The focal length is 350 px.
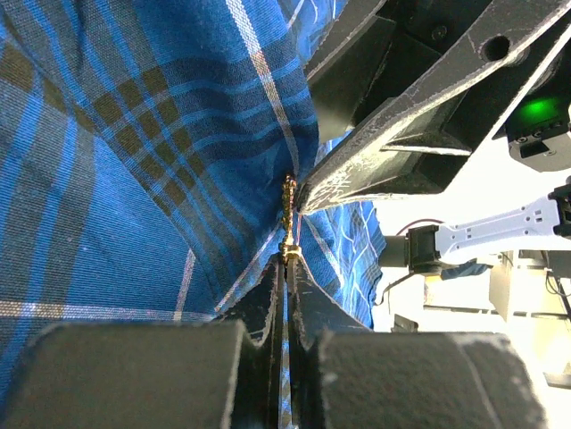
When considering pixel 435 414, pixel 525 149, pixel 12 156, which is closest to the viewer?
pixel 435 414

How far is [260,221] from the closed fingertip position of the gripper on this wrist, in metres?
0.020

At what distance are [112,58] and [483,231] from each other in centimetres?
55.5

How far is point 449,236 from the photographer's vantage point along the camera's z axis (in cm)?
57.9

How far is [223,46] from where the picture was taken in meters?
0.096

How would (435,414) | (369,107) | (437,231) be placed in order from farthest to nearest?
(437,231)
(369,107)
(435,414)

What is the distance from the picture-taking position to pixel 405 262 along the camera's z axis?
0.650m

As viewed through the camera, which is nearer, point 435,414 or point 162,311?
point 435,414

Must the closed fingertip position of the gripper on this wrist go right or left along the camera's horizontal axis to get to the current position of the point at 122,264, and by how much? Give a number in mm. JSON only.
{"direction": "left", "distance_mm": 42}

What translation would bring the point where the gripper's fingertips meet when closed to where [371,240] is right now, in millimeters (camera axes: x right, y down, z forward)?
(138, 23, 438)

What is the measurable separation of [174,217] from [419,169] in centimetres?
11.1

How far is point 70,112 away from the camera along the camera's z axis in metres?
0.081

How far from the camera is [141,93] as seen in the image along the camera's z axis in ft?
0.314

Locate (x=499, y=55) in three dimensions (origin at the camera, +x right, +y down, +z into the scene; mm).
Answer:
(69, -53, 114)

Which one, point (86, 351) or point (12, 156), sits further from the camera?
point (12, 156)

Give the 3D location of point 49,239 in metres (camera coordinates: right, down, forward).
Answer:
(-0.052, 0.005, 0.075)

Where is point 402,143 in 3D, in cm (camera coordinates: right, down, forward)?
(4.1, -2.6, 12.7)

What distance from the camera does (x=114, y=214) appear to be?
86 millimetres

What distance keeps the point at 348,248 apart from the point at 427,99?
327mm

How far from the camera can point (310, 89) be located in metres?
0.131

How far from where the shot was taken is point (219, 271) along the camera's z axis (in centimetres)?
12.7

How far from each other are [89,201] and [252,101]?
0.057 meters

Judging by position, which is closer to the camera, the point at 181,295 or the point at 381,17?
the point at 181,295

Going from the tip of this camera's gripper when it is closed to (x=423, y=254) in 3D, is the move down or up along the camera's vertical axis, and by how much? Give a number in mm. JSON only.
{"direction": "down", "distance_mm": 49}

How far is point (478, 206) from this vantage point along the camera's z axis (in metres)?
0.894

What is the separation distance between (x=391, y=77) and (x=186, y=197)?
11.0 cm

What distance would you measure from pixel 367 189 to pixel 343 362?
0.113 meters
